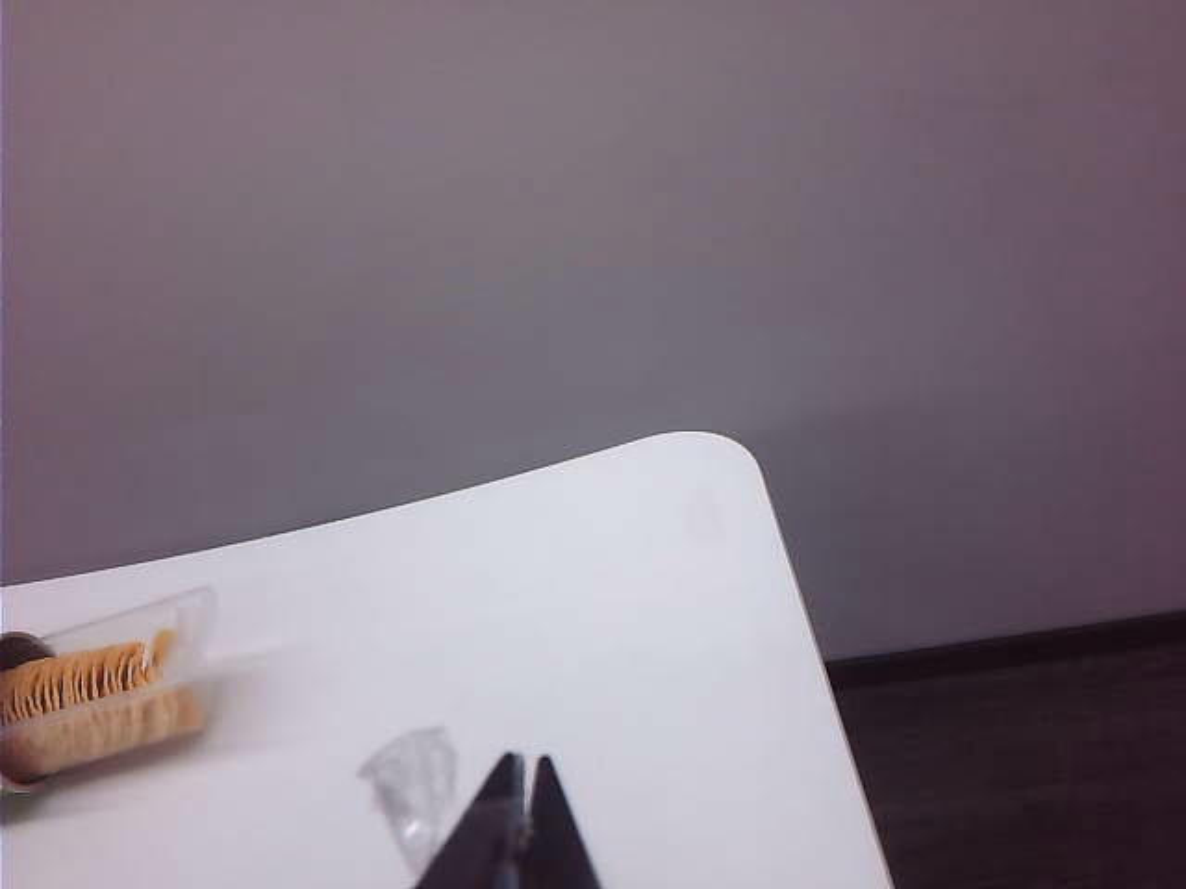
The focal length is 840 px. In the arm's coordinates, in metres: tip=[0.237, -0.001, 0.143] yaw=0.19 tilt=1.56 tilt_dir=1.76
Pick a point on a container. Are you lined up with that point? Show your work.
Container: pixel (115, 682)
Spot straight below the gripper: below the picture
Error right in the picture ≈ -0.249 m
Error up in the picture ≈ 0.194 m
Picture right, in the arm's axes = (cos(yaw), sin(yaw)) = (cos(0.19), sin(0.19)) = (0.982, 0.189)
Picture up, in the arm's axes = (-sin(yaw), cos(yaw)) = (-0.189, 0.982)
Move = error right × picture right + error up × picture up = -0.249 × (0.982, 0.189) + 0.194 × (-0.189, 0.982) = (-0.281, 0.143) m
New position = tip + move = (0.237, -0.001) + (-0.281, 0.143) = (-0.044, 0.142) m
Distance to move = √((-0.281)² + 0.143²) = 0.315 m
Lined up (within 0.02 m)? 0.315 ≥ 0.02, so no
